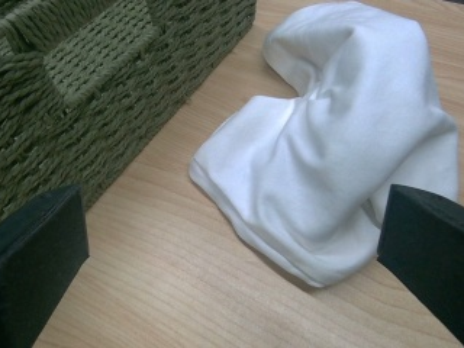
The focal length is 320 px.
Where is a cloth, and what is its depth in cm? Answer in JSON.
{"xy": [334, 145], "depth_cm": 16.4}
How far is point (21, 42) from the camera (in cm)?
13.1
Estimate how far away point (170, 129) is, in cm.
24.8
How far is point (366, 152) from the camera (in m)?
0.158
